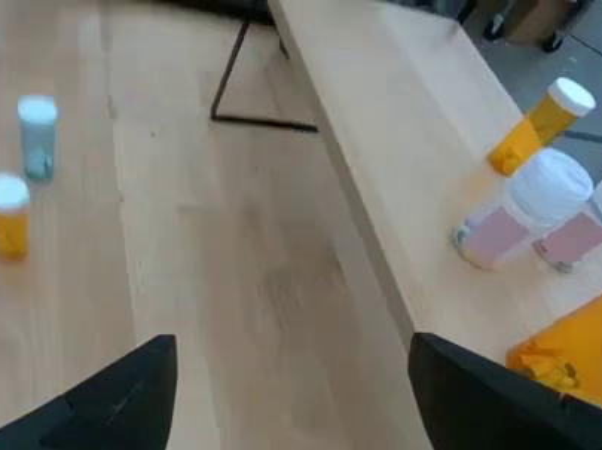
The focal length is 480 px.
<question>Which vertical image direction gets the gripper lined up with the orange medicine bottle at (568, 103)?</question>
<answer>up</answer>
<question>which way from the orange medicine bottle are the jaws in the image, right or left?</question>
<answer>left</answer>
<question>Must the vial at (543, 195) go left or right to be in the horizontal centre of the picture?</question>
<answer>left</answer>
<question>Which way, up or down in the image, would the vial have to slide to end up at the orange medicine bottle?</question>
<answer>up</answer>
